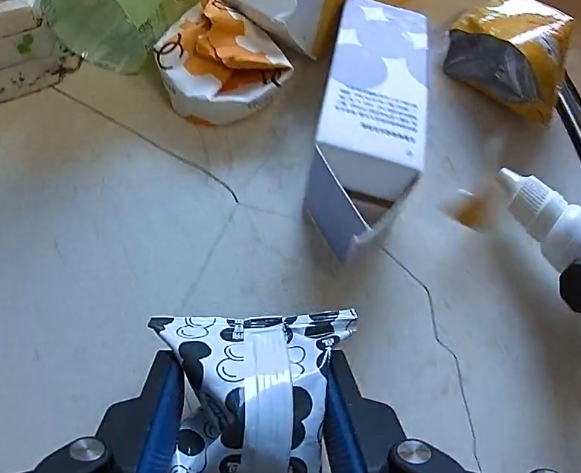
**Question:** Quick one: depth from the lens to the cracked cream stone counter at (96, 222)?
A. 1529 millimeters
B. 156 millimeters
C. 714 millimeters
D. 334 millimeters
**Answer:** B. 156 millimeters

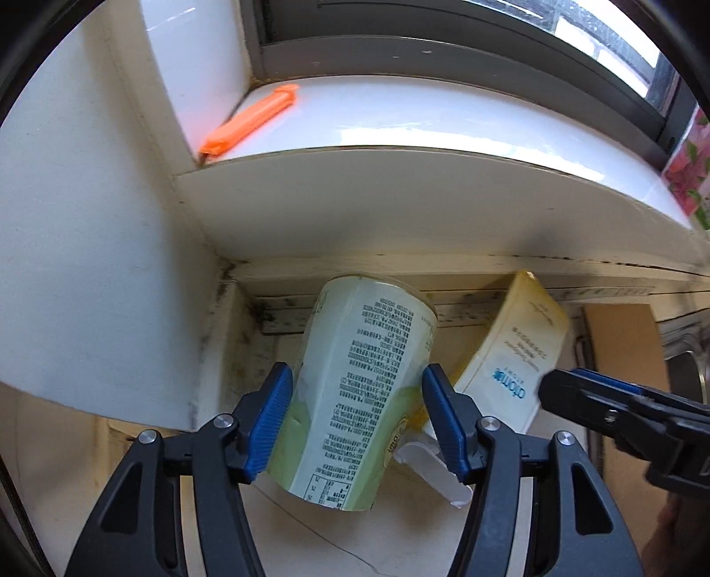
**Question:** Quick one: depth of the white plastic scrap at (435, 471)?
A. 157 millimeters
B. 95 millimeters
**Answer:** B. 95 millimeters

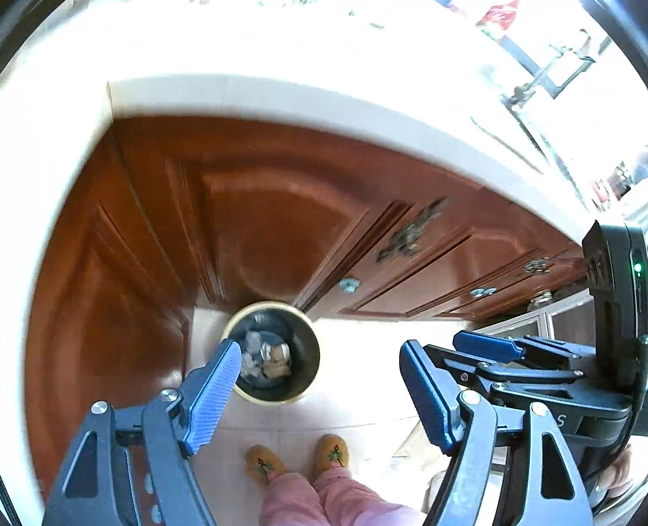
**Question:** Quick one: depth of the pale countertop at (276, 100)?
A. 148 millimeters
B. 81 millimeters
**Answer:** A. 148 millimeters

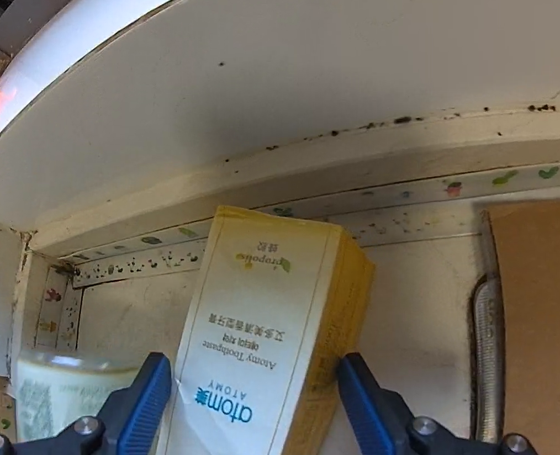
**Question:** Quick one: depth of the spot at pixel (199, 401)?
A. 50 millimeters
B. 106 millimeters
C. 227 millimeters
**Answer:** B. 106 millimeters

